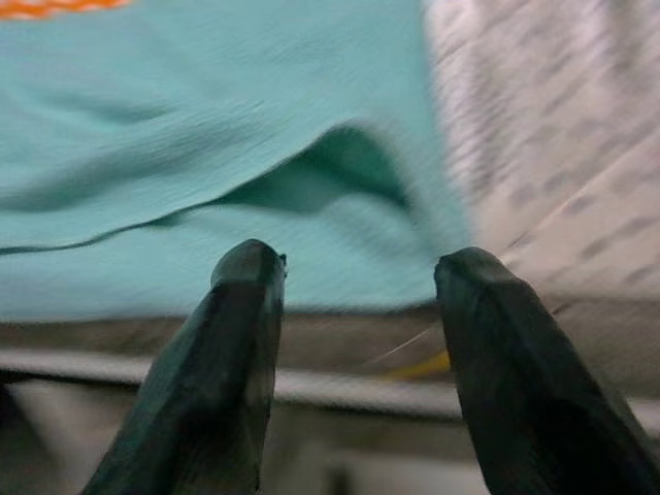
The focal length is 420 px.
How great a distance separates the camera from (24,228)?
0.668 ft

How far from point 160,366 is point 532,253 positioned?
152 millimetres

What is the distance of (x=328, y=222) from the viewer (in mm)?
164

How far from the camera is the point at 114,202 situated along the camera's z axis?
0.198 metres

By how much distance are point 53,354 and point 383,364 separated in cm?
19.8

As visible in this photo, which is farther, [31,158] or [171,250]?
[31,158]

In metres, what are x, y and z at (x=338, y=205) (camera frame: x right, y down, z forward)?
(0.003, -0.015, 0.165)

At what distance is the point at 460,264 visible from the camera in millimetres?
90

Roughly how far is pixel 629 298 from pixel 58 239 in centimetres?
24.8

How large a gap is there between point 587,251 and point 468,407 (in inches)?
4.60

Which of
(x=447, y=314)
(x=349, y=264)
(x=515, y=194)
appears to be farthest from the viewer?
(x=515, y=194)

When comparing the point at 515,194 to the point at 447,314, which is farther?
the point at 515,194

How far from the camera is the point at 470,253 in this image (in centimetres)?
9.7

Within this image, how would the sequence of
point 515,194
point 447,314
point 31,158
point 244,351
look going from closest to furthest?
point 244,351
point 447,314
point 515,194
point 31,158

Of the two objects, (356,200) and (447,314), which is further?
(356,200)

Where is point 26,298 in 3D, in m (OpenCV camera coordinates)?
(-0.146, 0.026, 0.201)

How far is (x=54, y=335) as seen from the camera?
0.226 metres

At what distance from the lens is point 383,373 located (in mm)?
194

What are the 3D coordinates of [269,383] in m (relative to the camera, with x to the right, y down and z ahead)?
(-0.012, 0.026, 0.080)

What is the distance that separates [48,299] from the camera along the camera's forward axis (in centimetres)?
19.8

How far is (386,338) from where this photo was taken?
0.175 m

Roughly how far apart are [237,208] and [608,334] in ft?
0.512

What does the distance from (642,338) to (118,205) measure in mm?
228
